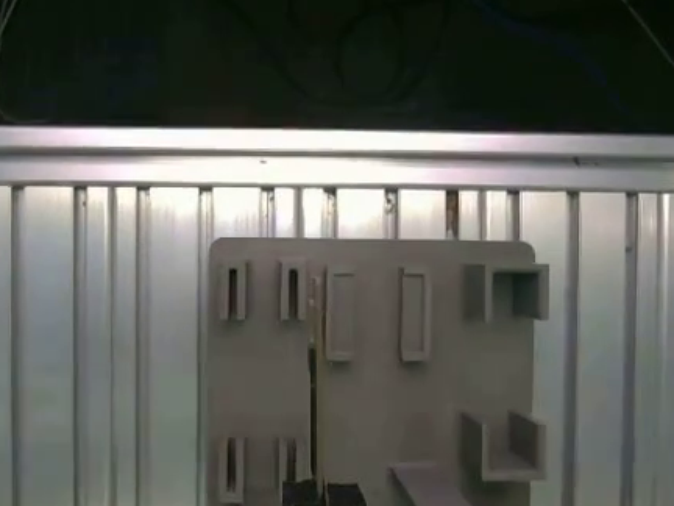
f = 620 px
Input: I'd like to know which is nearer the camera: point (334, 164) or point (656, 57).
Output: point (334, 164)
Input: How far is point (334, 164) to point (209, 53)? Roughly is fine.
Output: ~90 centimetres
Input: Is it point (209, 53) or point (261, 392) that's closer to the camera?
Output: point (261, 392)
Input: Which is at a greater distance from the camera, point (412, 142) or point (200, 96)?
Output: point (200, 96)
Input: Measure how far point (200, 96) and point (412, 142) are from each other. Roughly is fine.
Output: ~89 centimetres
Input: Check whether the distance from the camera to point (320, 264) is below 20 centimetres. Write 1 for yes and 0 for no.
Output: 0
